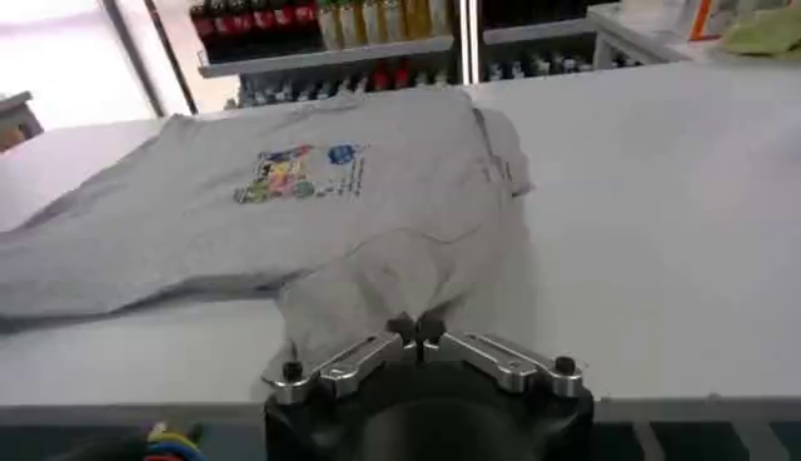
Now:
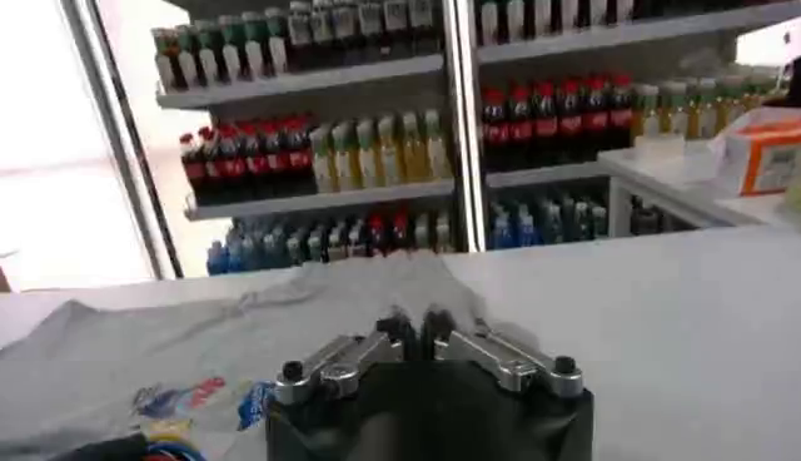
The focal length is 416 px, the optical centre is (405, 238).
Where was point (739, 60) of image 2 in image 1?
out of view
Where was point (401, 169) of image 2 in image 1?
[403, 25]
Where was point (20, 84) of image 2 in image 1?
out of view
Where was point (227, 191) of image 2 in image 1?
[237, 47]
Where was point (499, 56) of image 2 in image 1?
out of view
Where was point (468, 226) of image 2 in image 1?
[465, 81]
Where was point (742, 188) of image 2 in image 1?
[692, 33]
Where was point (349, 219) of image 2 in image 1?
[354, 77]
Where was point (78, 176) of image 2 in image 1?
[72, 35]
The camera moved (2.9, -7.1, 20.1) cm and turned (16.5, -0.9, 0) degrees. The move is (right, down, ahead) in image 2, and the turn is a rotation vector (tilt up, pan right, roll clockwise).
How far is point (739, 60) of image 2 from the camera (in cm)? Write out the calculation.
Match in image 1: out of view, so can't triangulate
Depth by eye ≈ 138.4 cm
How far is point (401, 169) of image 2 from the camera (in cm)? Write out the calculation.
Match in image 1: (403, 25)
Lens distortion: small
Without the rotation = (403, 25) rotated by (-16.5, 0.9, 0) degrees = (409, 160)
Disparity in y = 160 - 169 = -9 px, too small to triangulate
Depth by eye ≈ 128.3 cm
